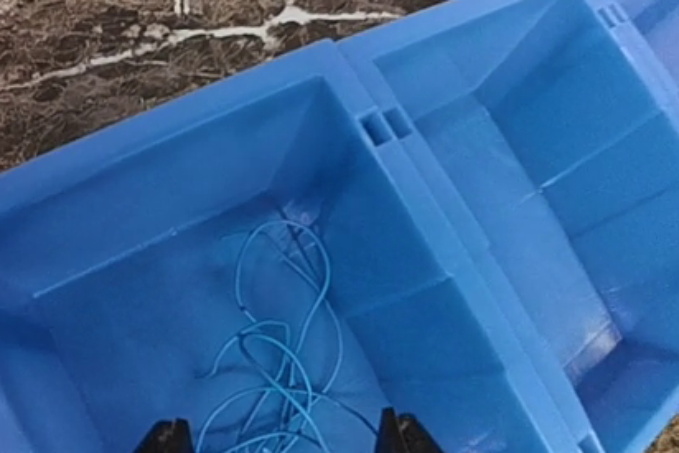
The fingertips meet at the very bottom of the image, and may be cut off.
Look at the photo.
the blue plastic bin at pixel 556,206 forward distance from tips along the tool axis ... 206 mm.
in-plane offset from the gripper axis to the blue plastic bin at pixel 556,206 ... 166 mm right and 73 mm down.
